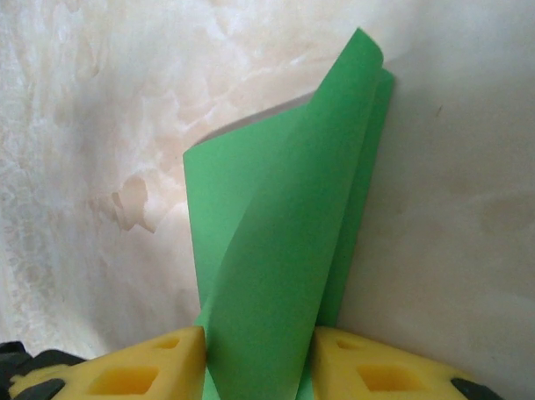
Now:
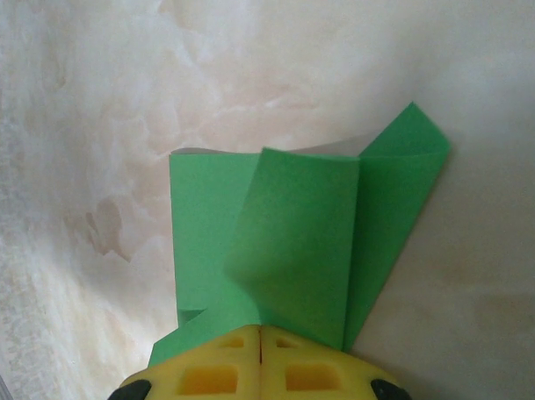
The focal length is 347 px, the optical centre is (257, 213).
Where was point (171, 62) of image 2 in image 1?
[203, 38]
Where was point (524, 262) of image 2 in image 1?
[521, 165]
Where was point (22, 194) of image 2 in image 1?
[47, 185]
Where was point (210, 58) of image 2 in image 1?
[240, 29]
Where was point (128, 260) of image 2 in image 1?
[153, 230]
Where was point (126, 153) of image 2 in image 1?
[155, 128]
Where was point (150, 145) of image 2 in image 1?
[180, 116]
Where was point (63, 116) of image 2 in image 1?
[94, 103]
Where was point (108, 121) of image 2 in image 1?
[139, 101]
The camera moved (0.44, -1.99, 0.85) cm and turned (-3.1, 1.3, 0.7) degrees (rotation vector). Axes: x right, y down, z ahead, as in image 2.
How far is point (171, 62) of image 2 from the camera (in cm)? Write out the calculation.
Same point in image 1: (203, 38)
Lens distortion: small
Without the rotation = (203, 38) rotated by (3.1, -1.3, -0.7) degrees = (191, 14)
Parallax in y = 14 - 62 = -48 px
Pixels from centre = 14 - 213 = -199 px
Depth = (focal length · move down - pixels from centre · move ahead) / parallax = (347 · (-1.99) - (-199) · 0.85) / (-48) = (-690.53 - (-169.15)) / (-48) = -521.38 / (-48) = 10.9 cm
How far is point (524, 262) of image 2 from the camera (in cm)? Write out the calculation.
Same point in image 1: (521, 165)
Lens distortion: small
Without the rotation = (521, 165) rotated by (3.1, -1.3, -0.7) degrees = (510, 144)
Parallax in y = 144 - 262 = -118 px
Pixels from centre = 144 - 213 = -69 px
Depth = (focal length · move down - pixels from centre · move ahead) / parallax = (347 · (-1.99) - (-69) · 0.85) / (-118) = (-690.53 - (-58.65)) / (-118) = -631.88 / (-118) = 5.4 cm
